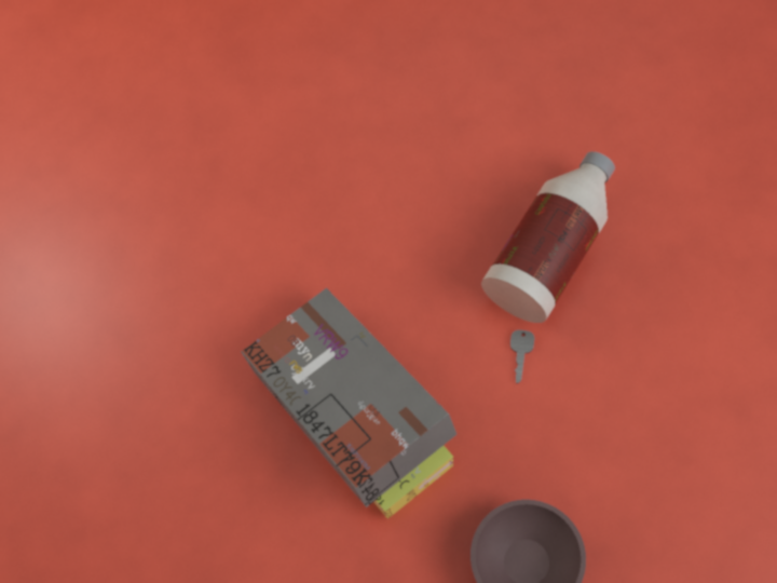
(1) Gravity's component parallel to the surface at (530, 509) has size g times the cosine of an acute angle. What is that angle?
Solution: about 31°
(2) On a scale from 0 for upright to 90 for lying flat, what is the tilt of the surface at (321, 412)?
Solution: about 74°
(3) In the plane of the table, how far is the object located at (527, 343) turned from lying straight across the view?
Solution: about 80°
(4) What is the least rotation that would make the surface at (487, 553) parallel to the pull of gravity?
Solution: about 43°
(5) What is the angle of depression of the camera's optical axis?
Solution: about 66°
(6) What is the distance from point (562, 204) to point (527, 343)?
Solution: about 13 centimeters
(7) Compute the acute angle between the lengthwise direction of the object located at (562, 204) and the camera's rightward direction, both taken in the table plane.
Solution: about 58°
